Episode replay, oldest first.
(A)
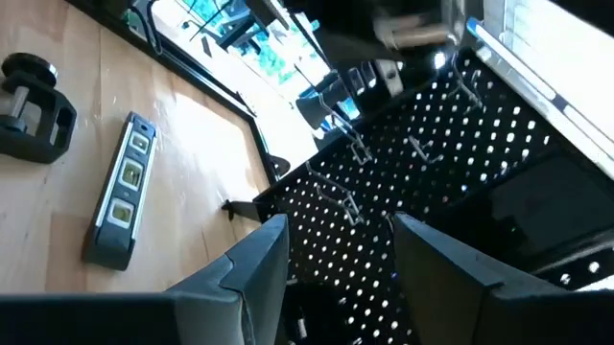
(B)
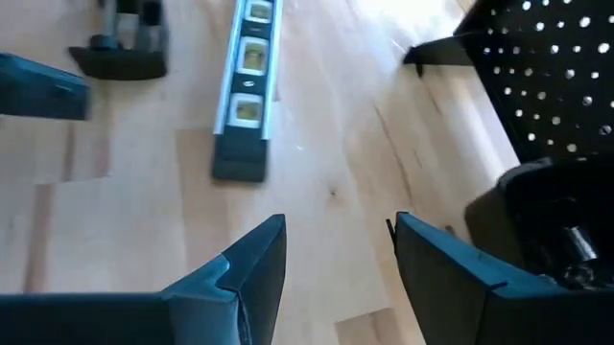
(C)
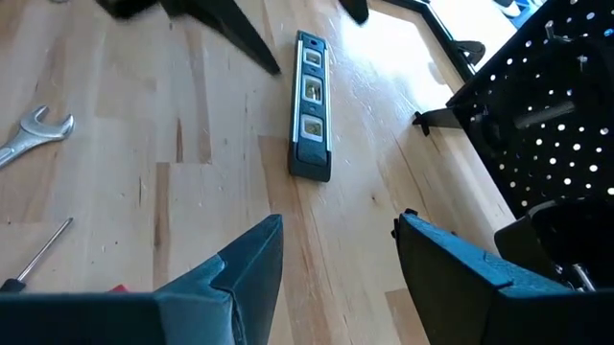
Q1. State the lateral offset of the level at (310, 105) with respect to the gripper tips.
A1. 1.4 centimetres left

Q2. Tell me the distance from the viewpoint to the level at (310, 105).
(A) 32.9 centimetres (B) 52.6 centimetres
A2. A

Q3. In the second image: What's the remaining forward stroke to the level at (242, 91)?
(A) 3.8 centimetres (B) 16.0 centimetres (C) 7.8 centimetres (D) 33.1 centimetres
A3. B

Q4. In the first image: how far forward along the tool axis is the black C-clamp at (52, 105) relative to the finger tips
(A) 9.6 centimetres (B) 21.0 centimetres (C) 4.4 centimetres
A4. B

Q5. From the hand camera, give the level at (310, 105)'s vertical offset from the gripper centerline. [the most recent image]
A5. 0.8 centimetres up

